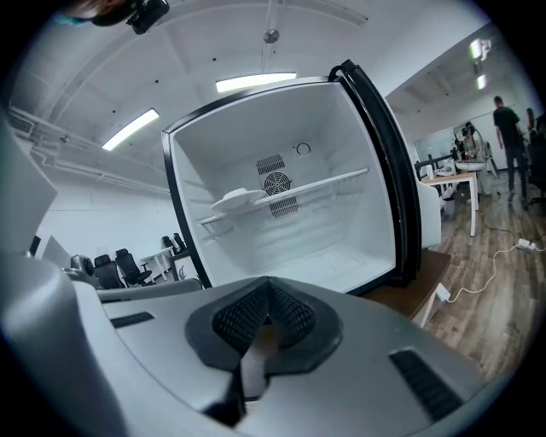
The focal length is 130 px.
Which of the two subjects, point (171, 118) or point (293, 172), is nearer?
point (293, 172)

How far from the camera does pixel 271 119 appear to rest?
266 millimetres

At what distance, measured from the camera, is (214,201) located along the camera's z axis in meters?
0.326

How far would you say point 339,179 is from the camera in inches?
8.85

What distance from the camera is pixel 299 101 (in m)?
0.225

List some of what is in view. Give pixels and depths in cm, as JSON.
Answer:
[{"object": "dish", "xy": [237, 201], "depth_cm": 22.0}]

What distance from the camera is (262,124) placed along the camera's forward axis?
27.2 cm

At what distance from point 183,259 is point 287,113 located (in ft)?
1.775

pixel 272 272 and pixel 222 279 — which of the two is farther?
pixel 272 272

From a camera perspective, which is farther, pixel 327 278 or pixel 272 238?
pixel 272 238

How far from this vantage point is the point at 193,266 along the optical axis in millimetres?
388

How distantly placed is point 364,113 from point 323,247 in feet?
1.269

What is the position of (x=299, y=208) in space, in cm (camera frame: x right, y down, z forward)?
(9.3, -2.3, 41.3)

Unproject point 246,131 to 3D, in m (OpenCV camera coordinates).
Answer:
(-0.060, -0.207, 0.283)

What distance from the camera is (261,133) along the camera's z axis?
1.011 feet

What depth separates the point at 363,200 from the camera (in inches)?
10.51

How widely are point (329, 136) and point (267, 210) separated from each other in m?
0.288

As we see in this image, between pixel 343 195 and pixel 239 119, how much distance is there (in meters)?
0.338
